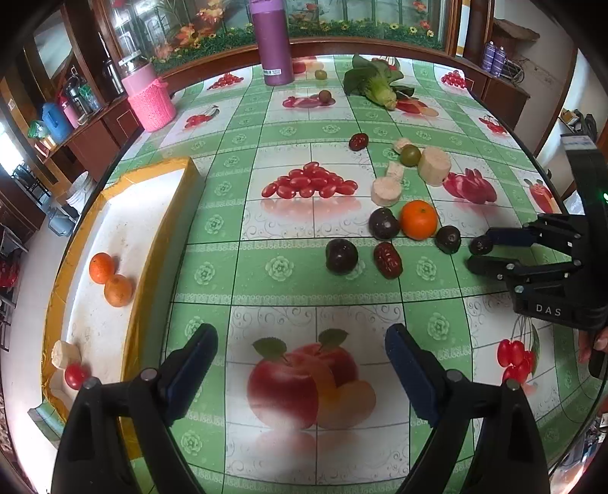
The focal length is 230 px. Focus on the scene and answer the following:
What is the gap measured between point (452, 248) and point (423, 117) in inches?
10.28

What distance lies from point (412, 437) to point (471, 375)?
2.62 inches

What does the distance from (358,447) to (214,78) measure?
707 millimetres

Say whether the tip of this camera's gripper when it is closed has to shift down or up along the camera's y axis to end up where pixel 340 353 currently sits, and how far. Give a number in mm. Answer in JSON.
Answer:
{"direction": "down", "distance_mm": 30}

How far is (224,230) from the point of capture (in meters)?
0.211

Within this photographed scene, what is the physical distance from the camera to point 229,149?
272 mm

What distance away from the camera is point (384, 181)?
20.1cm

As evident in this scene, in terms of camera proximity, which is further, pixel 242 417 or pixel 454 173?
pixel 454 173

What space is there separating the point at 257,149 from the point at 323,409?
282mm

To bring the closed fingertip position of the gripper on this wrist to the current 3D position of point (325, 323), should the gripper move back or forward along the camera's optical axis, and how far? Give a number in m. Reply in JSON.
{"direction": "forward", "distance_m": 0.034}

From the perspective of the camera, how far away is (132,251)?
0.212 metres

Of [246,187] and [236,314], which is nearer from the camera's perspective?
[236,314]

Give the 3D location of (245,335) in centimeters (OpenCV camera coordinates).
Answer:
(-4.1, 5.5, 16.5)

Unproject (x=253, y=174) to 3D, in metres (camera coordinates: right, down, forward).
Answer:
(-0.052, -0.095, 0.240)

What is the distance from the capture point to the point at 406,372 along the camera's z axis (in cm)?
8.1

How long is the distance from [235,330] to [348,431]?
11.2 cm

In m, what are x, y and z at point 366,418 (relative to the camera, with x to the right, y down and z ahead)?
(0.046, 0.108, 0.131)

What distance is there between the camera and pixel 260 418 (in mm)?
136

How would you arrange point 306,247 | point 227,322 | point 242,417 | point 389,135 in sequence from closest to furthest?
1. point 242,417
2. point 227,322
3. point 306,247
4. point 389,135

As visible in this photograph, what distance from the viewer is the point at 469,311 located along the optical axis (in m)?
0.155

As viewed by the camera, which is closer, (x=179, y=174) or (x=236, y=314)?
(x=236, y=314)

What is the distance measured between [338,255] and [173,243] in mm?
138

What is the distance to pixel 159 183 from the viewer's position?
0.235 m

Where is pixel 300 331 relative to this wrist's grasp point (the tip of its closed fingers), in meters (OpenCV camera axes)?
(0.000, 0.015, 0.033)

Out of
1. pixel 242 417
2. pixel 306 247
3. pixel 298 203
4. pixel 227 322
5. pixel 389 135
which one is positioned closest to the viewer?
pixel 242 417

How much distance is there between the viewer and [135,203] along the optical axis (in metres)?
0.248

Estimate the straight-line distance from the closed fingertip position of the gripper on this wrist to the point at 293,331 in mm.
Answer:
37
